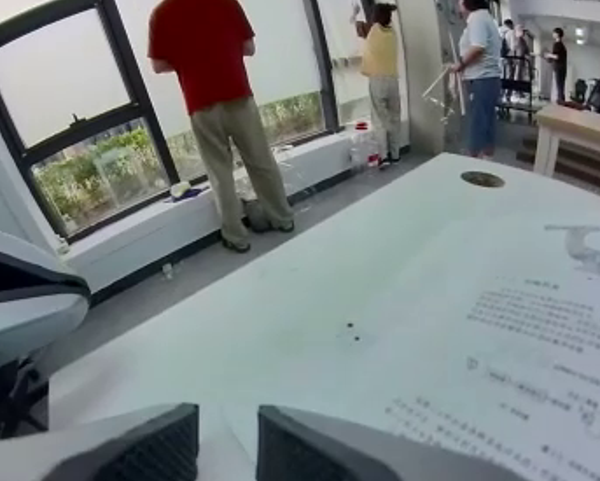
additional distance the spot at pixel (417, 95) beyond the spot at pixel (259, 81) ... 0.71 meters
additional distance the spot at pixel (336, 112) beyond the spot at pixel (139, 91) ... 1.20 meters
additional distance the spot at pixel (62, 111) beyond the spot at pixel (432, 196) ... 0.87 meters
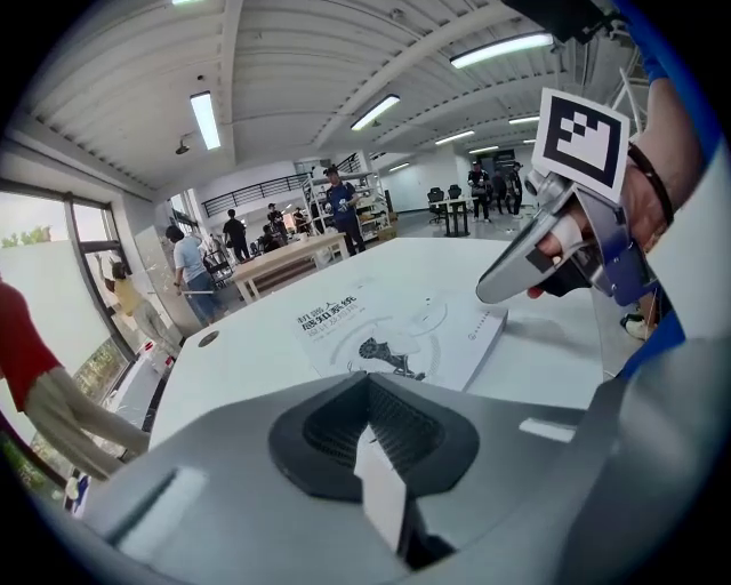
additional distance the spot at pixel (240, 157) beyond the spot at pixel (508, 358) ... 2.46 meters
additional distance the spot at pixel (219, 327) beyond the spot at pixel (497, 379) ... 0.21 meters
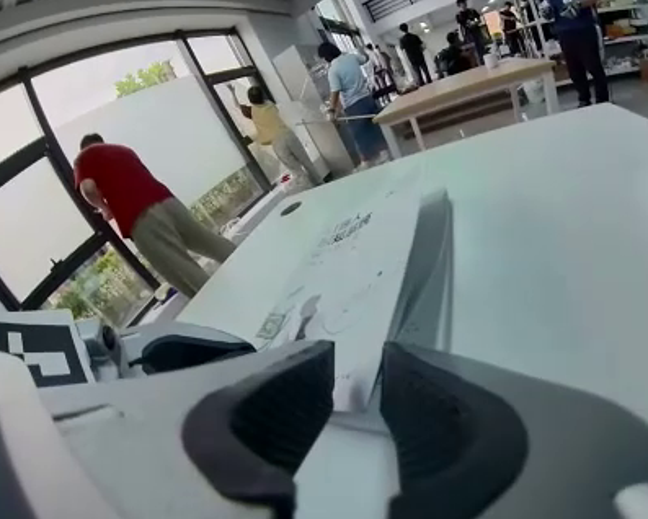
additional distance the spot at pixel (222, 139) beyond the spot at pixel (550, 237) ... 2.36 meters
